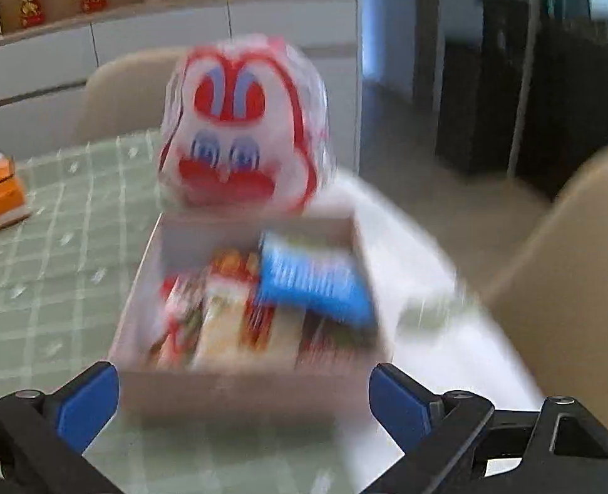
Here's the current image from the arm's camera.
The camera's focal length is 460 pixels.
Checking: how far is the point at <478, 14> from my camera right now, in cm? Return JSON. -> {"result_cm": 234}
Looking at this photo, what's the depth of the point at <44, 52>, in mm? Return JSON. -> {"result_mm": 1182}
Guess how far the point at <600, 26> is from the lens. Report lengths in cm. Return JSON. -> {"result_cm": 160}
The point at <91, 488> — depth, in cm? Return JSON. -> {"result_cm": 5}
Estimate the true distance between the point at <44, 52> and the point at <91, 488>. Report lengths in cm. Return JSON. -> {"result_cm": 150}
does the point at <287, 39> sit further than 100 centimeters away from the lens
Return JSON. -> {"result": true}
